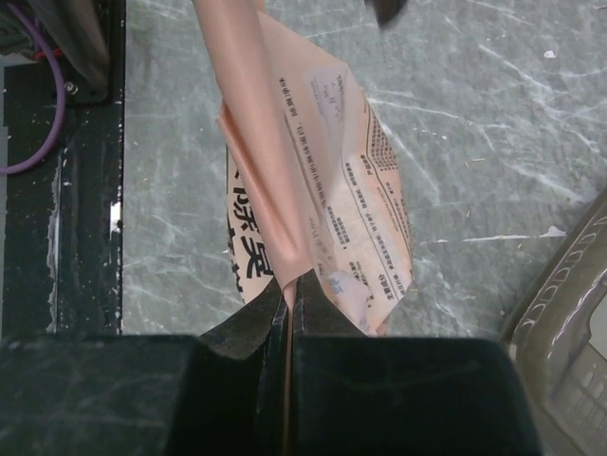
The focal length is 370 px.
What's the depth of the point at (569,152) in this frame? Use centimetres. No need to be exact.
About 36 centimeters from the camera.
Work out how far the point at (375,422) is from the point at (107,417). Use centimetres. No need to be exact.
Straight line: 2 centimeters.
which is nearer, the point at (263,332) or the point at (561,338)
The point at (263,332), I think.
